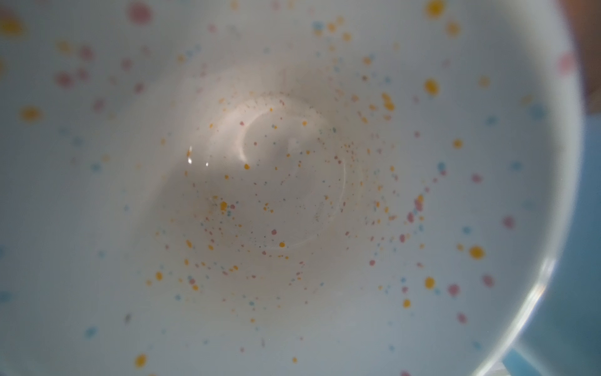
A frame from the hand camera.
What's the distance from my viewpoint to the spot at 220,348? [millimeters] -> About 71 mm
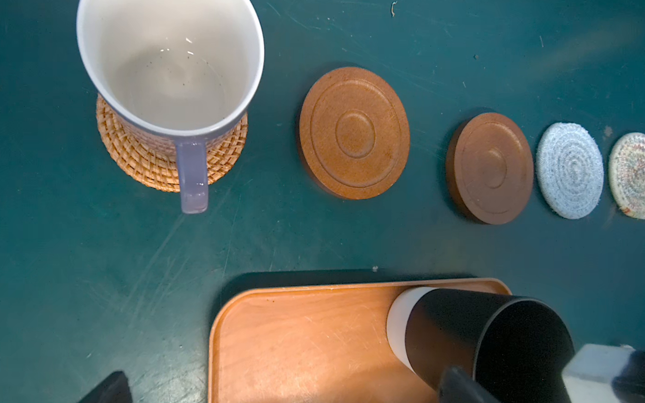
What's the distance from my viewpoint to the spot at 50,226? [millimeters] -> About 186 mm
